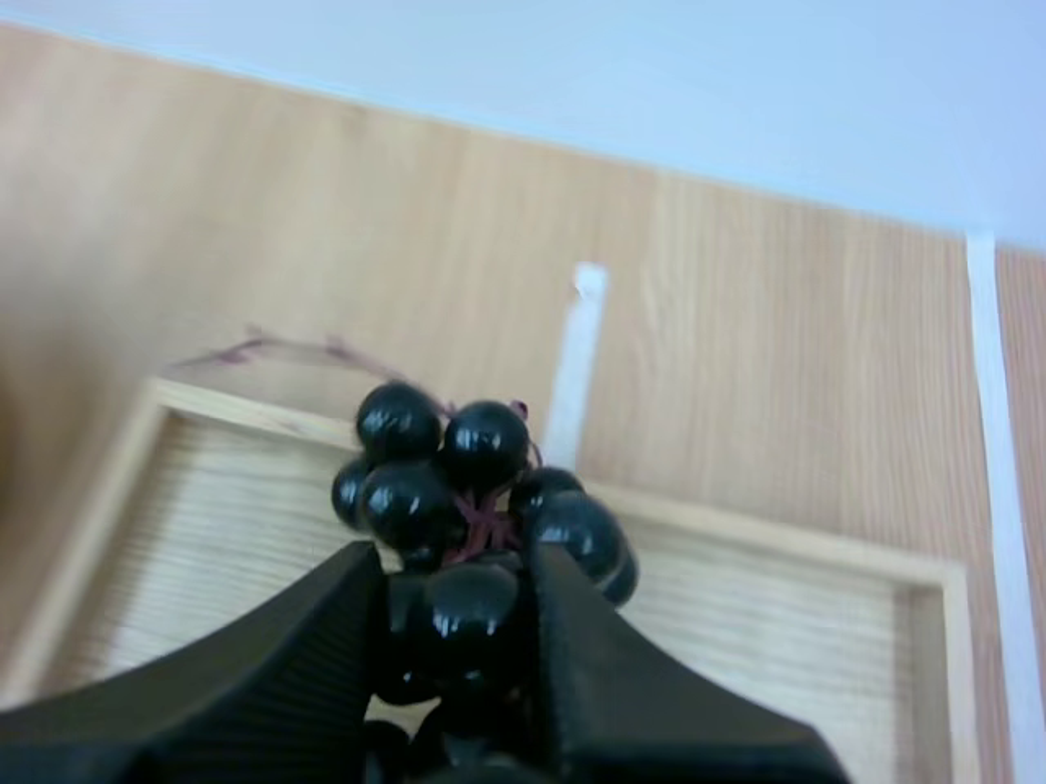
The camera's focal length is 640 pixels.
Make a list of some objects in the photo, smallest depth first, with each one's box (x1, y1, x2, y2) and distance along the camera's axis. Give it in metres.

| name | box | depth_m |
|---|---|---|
| wooden tray | [0, 381, 981, 784] | 0.196 |
| white tape strip | [968, 234, 1046, 784] | 0.210 |
| white tape strip | [541, 263, 608, 469] | 0.235 |

